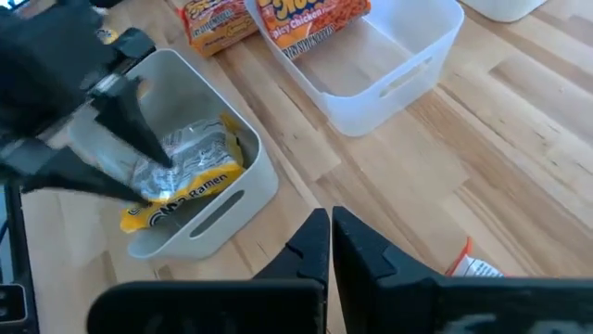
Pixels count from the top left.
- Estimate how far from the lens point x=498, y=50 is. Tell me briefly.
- The range from the camera to point x=498, y=50 is 320 millimeters.
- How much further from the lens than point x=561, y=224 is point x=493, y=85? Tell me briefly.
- In this image, point x=493, y=85 is behind point x=561, y=224 by roughly 62 millimeters.
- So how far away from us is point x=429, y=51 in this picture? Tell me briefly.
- In this image, the depth of point x=429, y=51 is roughly 251 millimeters.
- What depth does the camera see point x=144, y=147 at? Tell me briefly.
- Point x=144, y=147 lies at roughly 255 millimeters from the camera.
